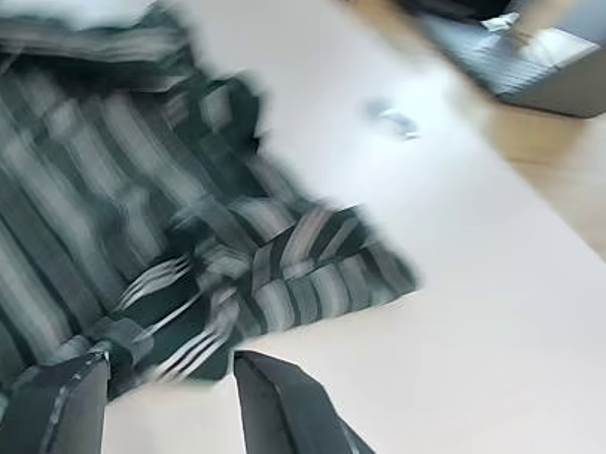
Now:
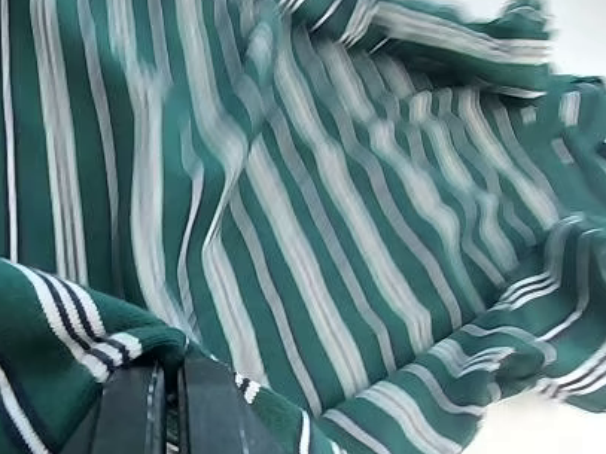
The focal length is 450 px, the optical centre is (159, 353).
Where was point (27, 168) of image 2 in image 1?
out of view
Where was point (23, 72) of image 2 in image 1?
out of view
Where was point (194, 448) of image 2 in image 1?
on the gripper
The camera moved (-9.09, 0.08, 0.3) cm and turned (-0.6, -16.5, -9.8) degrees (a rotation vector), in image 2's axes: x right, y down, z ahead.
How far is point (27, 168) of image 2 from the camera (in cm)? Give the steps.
Same point in image 1: out of view, so can't triangulate
Depth ≈ 15.4 cm
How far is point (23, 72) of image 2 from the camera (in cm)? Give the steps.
Same point in image 1: out of view, so can't triangulate
Depth ≈ 17.4 cm
